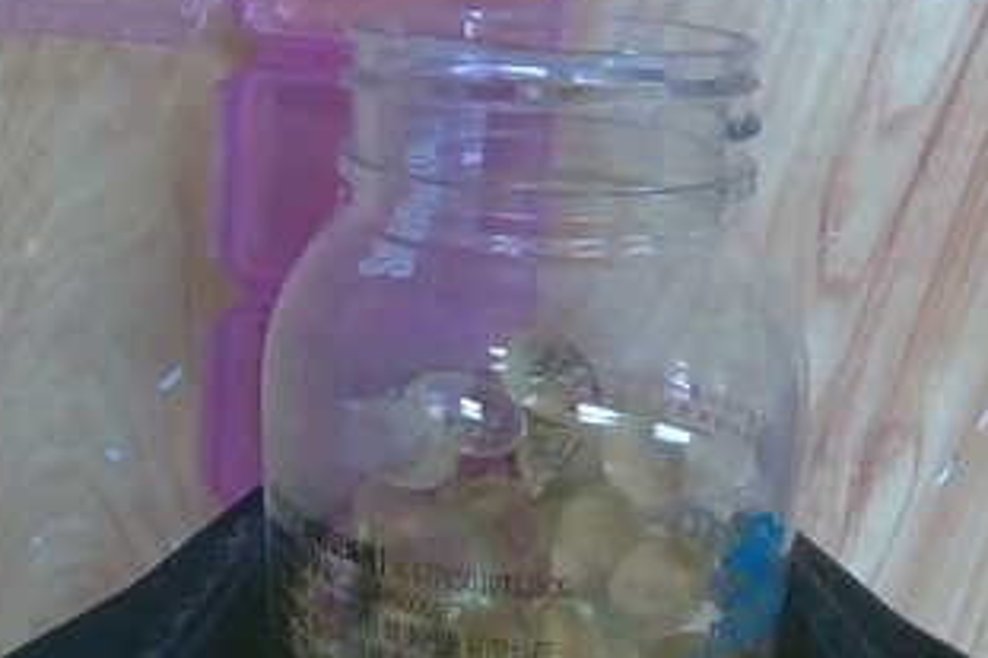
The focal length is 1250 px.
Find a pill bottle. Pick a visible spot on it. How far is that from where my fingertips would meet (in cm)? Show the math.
Where the fingertips would meet: at (524, 525), depth ~ 14.9 cm
Pill bottle: at (535, 360), depth ~ 10.1 cm
Ahead = object depth - fingertip depth = 10.1 - 14.9 = -4.8 cm
Right of the fingertips ~ 0.1 cm
Down from the fingertips ~ -1.9 cm
Total distance = sqrt(ahead**2 + right**2 + down**2) = sqrt((-4.8)**2 + 0.1**2 + (-1.9)**2) = 5.2 cm
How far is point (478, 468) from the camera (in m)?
0.10
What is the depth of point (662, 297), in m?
0.10
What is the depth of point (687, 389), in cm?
10.4
